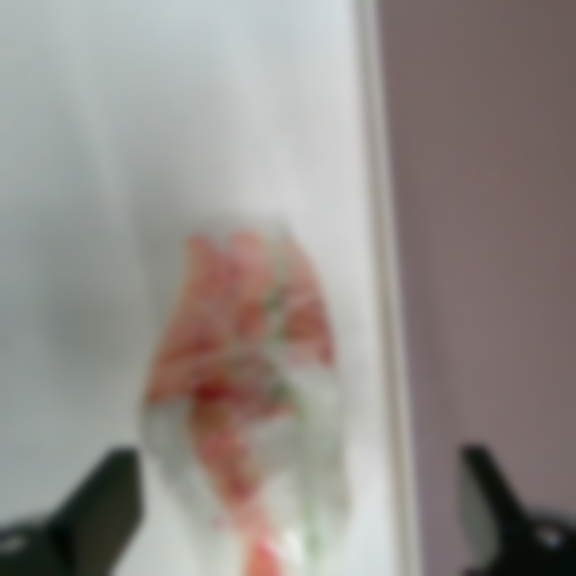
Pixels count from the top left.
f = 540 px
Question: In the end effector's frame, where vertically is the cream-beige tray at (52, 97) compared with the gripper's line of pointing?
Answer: Offset is 11 cm up.

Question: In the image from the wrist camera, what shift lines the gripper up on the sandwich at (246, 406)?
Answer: The offset is 2 cm left and 1 cm up.

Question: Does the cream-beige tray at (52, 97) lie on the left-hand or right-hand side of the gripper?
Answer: It's left for the cream-beige tray at (52, 97).

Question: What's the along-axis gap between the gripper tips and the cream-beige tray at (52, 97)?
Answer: 8 cm or so.

